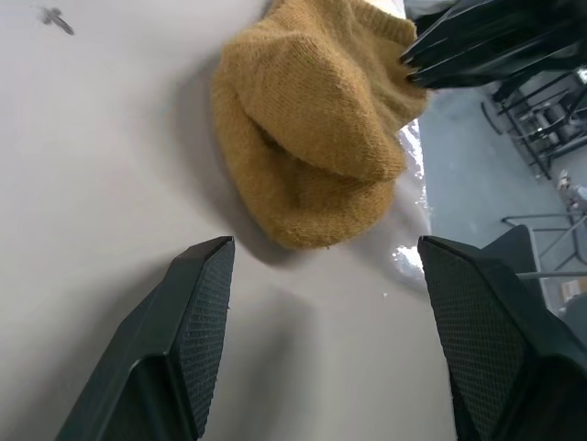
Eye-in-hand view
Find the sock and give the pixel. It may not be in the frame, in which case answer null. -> 312,129
